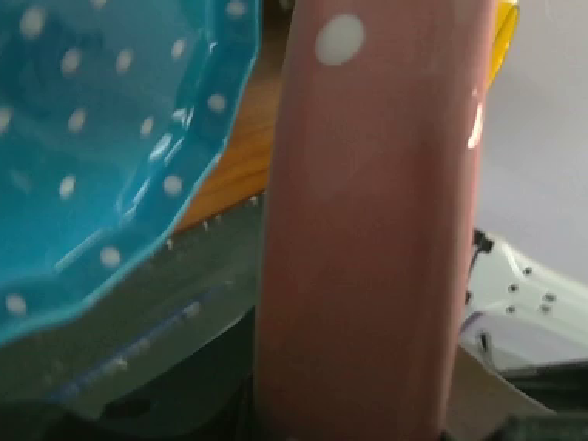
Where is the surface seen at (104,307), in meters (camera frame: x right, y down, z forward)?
(-0.094, 0.043, 0.322)

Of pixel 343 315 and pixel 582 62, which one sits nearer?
pixel 343 315

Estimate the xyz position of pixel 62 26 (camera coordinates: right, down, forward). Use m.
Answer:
(-0.078, -0.066, 0.213)

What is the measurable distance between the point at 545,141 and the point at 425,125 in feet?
2.473

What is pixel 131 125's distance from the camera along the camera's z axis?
26.8 centimetres

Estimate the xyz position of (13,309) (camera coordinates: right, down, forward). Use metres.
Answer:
(-0.101, 0.032, 0.238)

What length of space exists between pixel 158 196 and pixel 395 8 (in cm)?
24.6

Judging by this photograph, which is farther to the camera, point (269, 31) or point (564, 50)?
point (564, 50)

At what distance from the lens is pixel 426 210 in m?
0.061

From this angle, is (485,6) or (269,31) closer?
(485,6)

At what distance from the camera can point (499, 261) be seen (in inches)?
18.78

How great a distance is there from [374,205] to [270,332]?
0.79 inches

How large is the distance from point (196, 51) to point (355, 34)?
0.232 metres

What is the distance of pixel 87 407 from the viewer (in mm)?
341

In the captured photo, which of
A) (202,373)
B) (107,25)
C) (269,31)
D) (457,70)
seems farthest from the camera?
(269,31)

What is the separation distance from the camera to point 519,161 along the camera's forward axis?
0.764 m

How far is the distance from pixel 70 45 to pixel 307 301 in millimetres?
185

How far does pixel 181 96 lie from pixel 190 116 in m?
0.013

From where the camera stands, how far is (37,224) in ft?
0.803

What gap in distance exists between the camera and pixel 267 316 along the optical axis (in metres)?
0.072

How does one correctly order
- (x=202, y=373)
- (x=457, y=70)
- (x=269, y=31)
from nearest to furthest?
(x=457, y=70) → (x=202, y=373) → (x=269, y=31)

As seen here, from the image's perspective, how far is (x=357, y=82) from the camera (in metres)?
0.063

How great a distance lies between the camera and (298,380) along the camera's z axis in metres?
0.070
